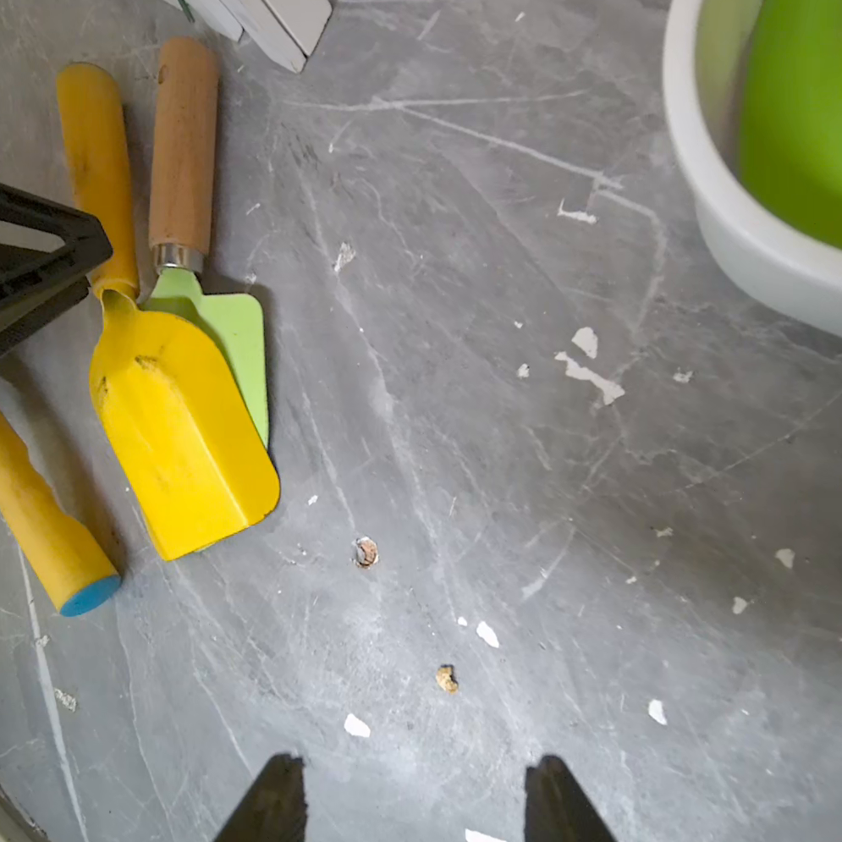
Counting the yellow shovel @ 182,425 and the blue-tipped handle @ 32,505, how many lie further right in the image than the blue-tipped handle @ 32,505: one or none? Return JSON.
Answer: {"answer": "one"}
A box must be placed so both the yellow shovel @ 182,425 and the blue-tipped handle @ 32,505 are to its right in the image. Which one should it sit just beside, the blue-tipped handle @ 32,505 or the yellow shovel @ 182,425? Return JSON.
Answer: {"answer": "the blue-tipped handle"}
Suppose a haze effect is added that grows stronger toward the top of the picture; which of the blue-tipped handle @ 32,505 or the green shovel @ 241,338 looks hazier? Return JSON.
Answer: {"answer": "the green shovel"}
